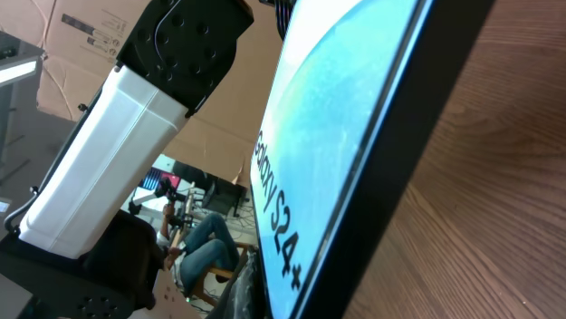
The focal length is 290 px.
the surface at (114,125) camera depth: 21.5 cm.
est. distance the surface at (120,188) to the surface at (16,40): 427.0 cm.
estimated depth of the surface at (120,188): 23.7 cm.
